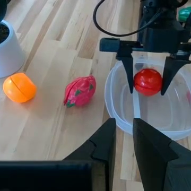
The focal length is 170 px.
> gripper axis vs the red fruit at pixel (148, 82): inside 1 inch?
No
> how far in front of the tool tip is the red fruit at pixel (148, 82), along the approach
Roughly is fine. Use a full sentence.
Projected onto the approach axis, the distance from the fingertips to the red fruit at pixel (148, 82) comes to 8 inches.
